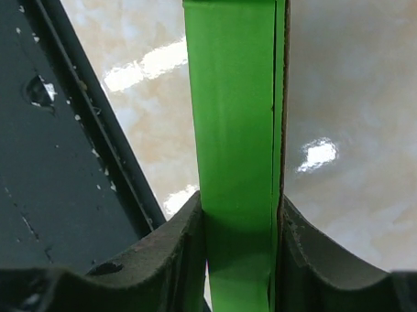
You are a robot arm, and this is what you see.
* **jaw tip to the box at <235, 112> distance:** 58 mm.
